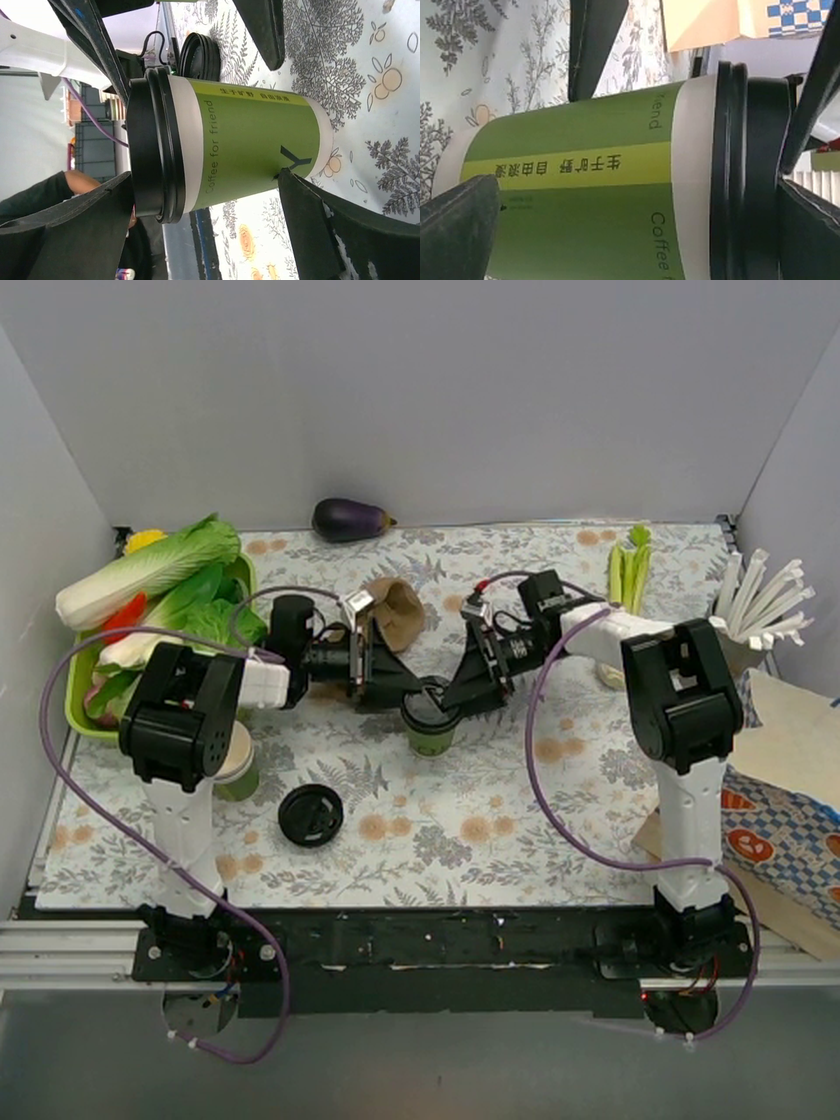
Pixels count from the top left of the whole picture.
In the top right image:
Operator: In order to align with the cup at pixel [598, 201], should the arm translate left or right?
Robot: Left.
